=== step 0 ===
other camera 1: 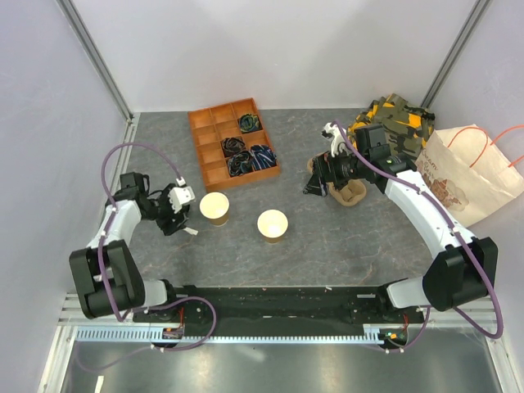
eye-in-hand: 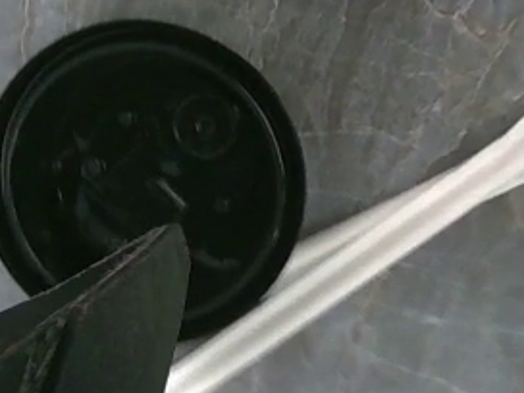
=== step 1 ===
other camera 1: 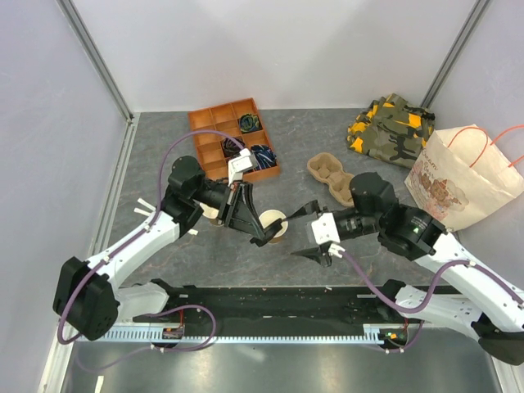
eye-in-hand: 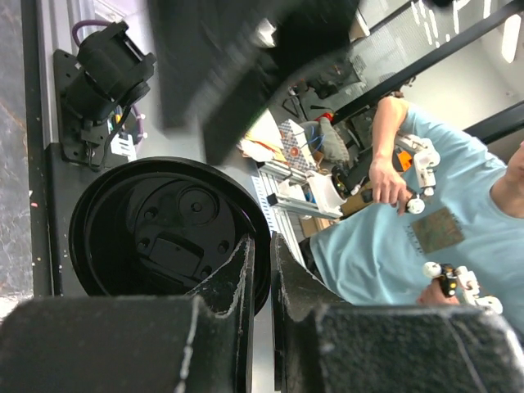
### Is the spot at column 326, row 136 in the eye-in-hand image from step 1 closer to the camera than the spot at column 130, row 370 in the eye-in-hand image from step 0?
no

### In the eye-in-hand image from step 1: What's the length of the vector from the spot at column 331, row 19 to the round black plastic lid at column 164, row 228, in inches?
6

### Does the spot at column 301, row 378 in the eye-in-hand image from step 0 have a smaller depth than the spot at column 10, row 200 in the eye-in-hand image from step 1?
yes

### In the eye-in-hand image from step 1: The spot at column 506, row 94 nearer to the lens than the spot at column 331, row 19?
no

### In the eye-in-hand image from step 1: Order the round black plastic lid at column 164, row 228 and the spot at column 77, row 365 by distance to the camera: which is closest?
spot at column 77, row 365

